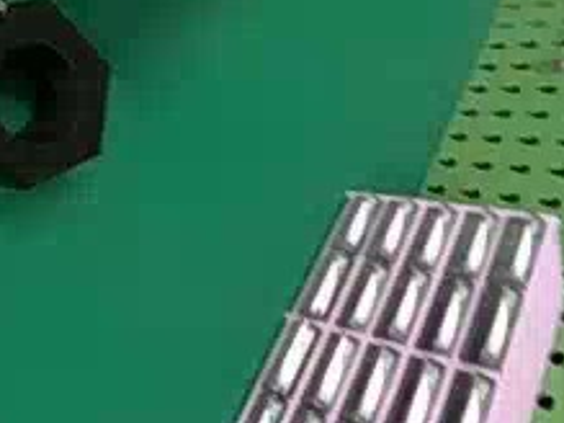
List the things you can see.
A dark hex nut, a pink slotted object, a green surface and a perforated green panel.
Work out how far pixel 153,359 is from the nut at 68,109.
8.4 inches
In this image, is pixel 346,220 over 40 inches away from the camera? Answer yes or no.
no
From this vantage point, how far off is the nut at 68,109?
12.3 inches
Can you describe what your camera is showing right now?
I see a smooth green surface with a dark hexagonal nut partly cut off at the left edge. At the lower right is a pale pink object with rows of slots that have shiny white and dark parts. Behind it, a lighter green panel dotted with small dark holes runs along the right side.
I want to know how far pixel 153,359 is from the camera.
17.1 inches
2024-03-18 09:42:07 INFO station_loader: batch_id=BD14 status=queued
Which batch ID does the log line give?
The batch ID in the log line is BD14.
